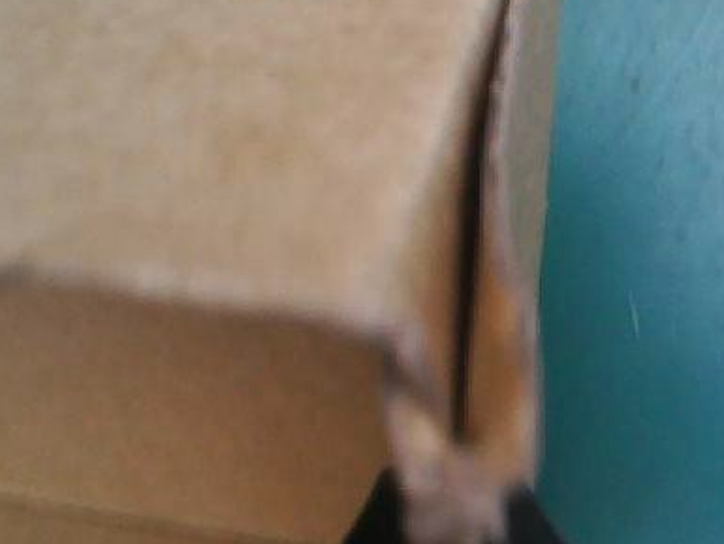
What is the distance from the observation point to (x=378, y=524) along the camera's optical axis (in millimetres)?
101

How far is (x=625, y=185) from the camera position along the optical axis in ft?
0.754

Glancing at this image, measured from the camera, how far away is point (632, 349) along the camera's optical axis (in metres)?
0.228

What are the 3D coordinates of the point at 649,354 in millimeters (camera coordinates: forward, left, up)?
(226, -72, -21)

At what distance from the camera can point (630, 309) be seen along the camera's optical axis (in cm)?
22.8

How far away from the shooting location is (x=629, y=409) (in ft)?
0.747

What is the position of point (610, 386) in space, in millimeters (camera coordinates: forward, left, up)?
(229, -62, -29)

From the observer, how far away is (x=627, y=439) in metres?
0.227

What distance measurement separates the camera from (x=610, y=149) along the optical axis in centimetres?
23.1

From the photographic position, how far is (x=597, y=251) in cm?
23.2

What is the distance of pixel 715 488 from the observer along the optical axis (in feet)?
0.720
